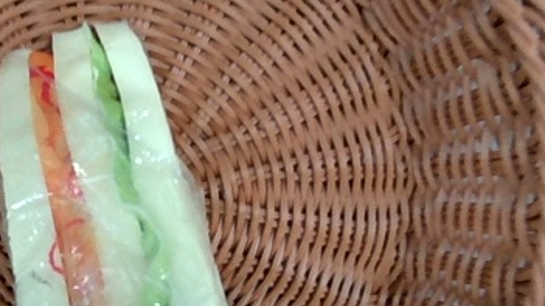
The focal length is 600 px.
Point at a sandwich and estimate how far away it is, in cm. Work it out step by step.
Pixel: (123, 295)
Endpoints: (15, 292), (216, 270)
Apparent size = sqrt((216 - 15)**2 + (292 - 270)**2) = 202 px
Actual size ~ 5.1 cm
Distance = focal length * actual size / apparent size = 600 * 5.1 / 202 = 15.1 cm
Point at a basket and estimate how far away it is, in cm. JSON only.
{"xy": [393, 140], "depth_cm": 22.3}
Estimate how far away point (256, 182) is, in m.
0.223
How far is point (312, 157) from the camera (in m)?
0.219
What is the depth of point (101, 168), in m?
0.166
